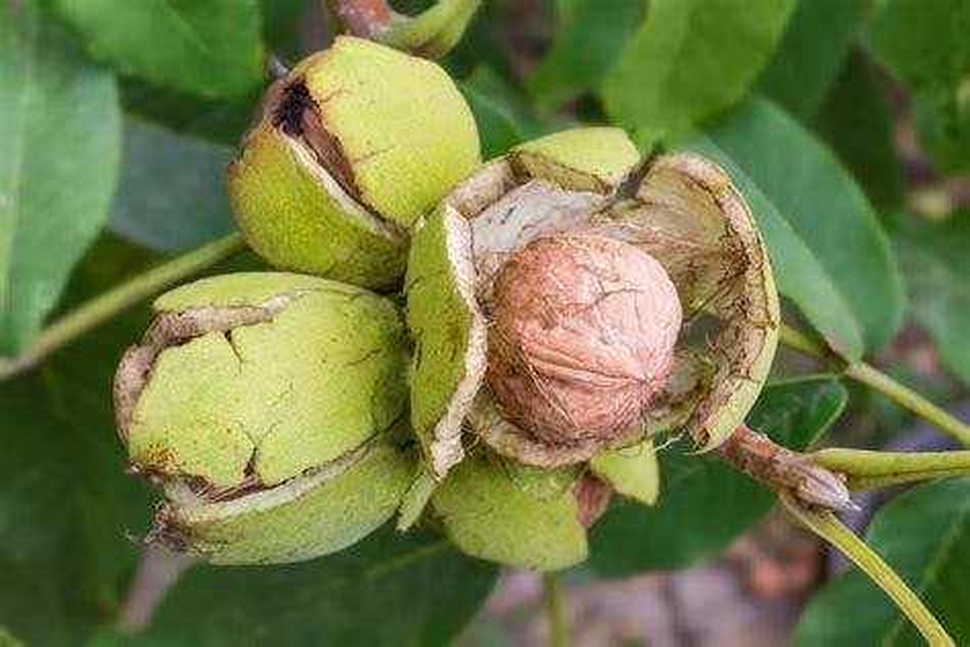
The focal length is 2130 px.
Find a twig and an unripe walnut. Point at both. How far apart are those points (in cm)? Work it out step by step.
Twig: at (786, 469), depth ≈ 35.2 cm
Unripe walnut: at (580, 336), depth ≈ 34.0 cm
Difference in the image plane ≈ 4.1 cm
Depth difference = 35.2 − 34.0 = 1.2 cm
Total distance = √(difference in the image plane² + depth difference²) = √(4.1² + 1.2²) = 4.3 cm
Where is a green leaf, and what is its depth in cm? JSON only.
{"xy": [711, 490], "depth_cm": 44.8}
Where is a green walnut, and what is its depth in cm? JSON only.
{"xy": [586, 306], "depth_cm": 34.2}
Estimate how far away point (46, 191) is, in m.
0.429
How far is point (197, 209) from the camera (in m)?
0.482
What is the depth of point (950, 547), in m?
0.413
